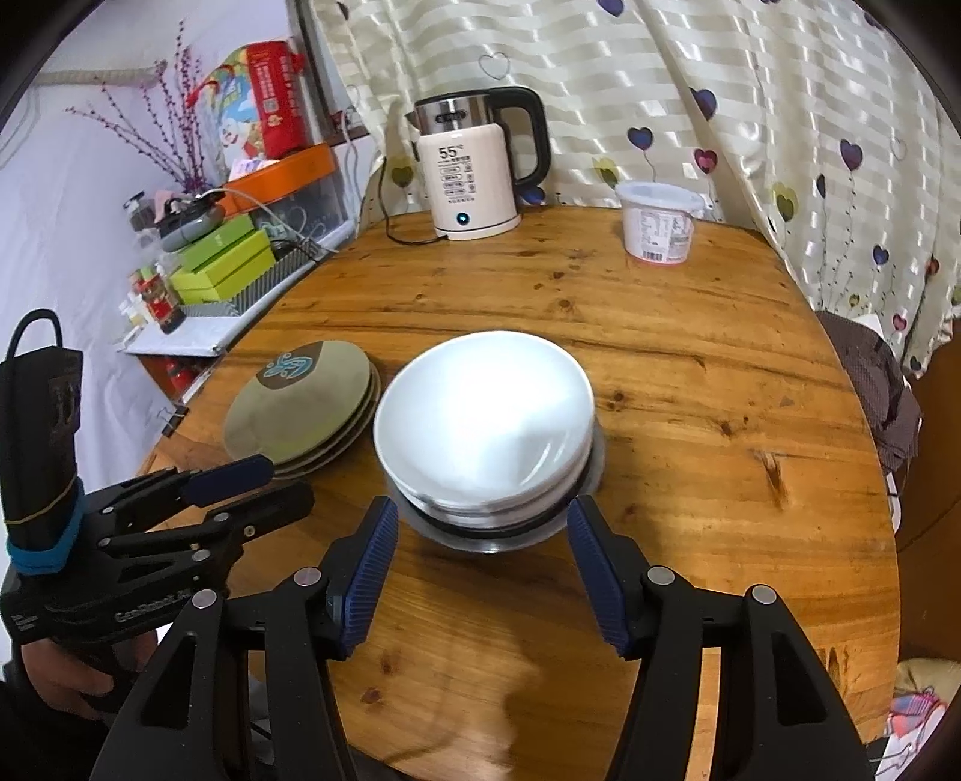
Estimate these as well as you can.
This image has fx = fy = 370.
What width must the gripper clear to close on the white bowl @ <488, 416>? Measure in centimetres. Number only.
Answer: 11.1
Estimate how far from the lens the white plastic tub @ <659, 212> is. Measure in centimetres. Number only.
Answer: 34.8
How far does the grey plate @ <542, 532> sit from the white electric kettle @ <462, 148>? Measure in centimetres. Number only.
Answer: 50.1
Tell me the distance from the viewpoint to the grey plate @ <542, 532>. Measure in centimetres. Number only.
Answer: 17.2
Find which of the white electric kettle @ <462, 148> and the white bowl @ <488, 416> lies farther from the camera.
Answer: white electric kettle
